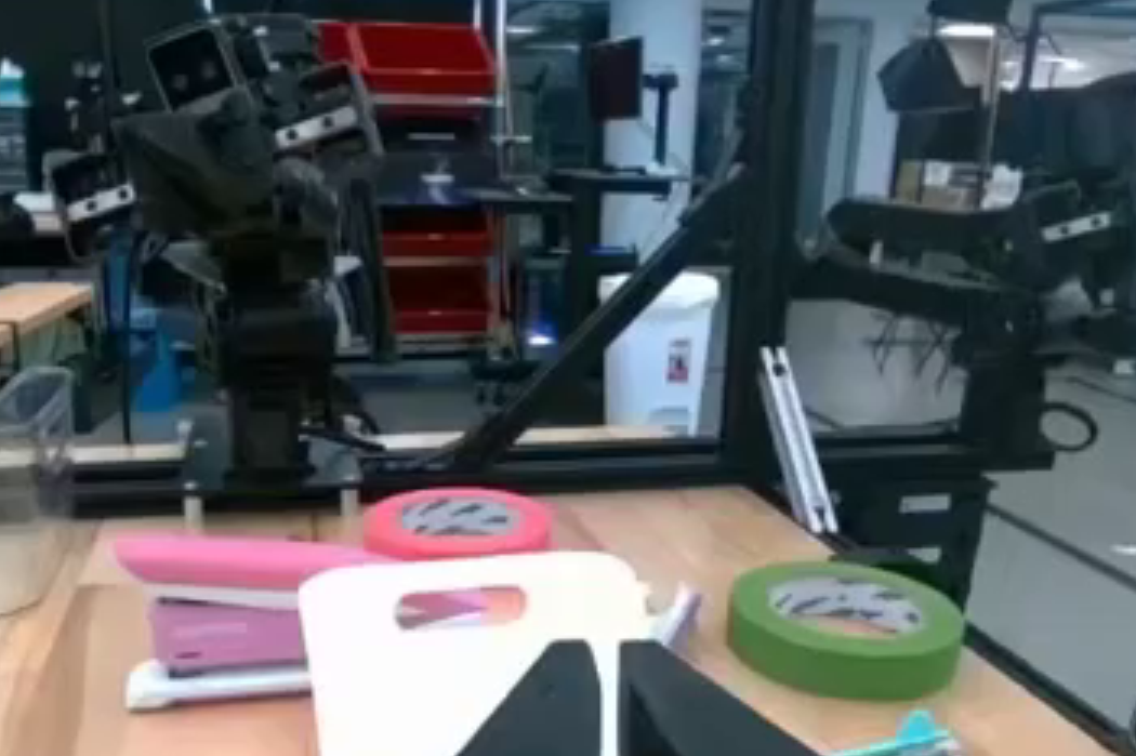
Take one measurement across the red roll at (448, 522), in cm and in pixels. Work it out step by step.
Real size ≈ 11.6 cm
Edge pixels: (364, 528), (548, 517)
Apparent size = √((548 − 364)² + (528 − 517)²) = 184 px
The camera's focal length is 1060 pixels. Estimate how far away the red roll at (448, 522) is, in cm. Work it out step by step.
Depth = focal length × real size / apparent size = 1060 × 11.6 / 184 = 66.8 cm
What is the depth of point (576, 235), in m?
4.729
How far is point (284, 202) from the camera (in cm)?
57.6
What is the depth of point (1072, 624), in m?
2.656
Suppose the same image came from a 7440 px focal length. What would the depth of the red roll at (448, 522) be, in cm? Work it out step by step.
Depth = focal length × real size / apparent size = 7440 × 11.6 / 184 = 469.0 cm
